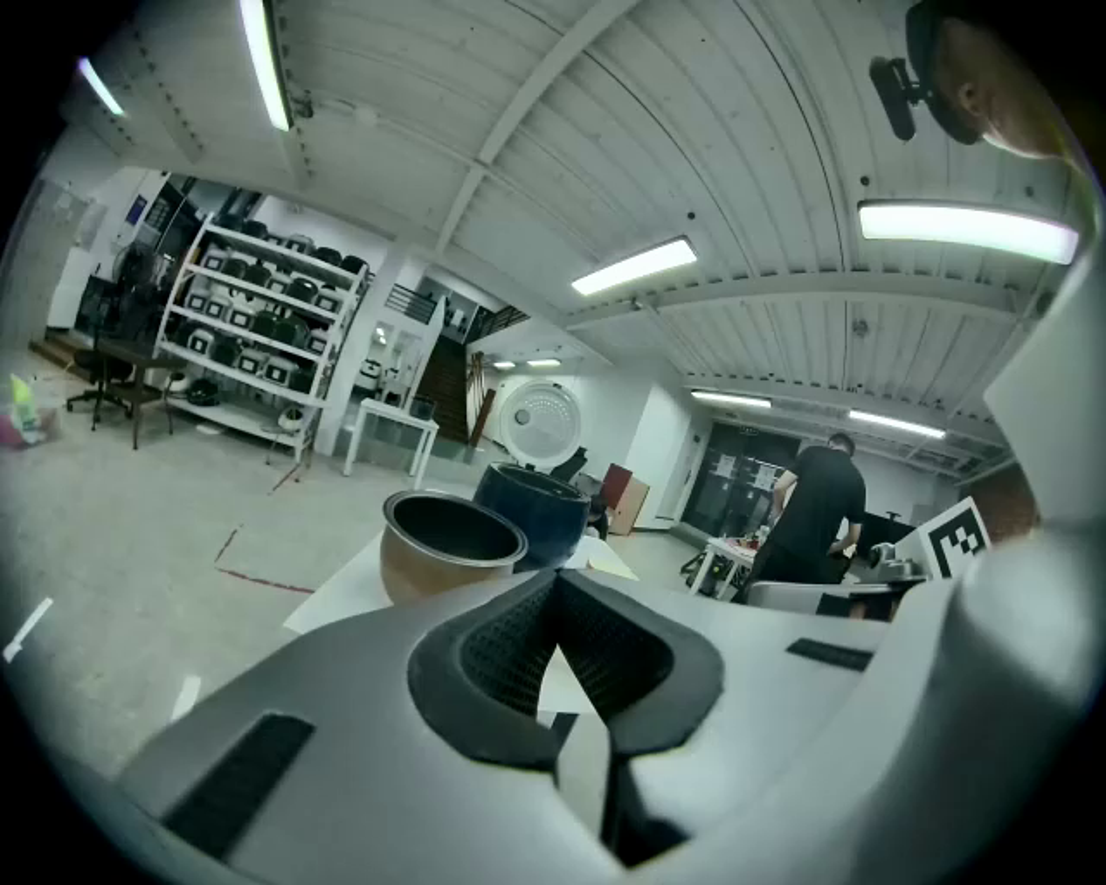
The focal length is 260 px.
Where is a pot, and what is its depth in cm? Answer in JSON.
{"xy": [543, 505], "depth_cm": 52.9}
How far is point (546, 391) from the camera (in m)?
0.786
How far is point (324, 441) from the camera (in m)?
2.332
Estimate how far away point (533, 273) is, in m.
2.918
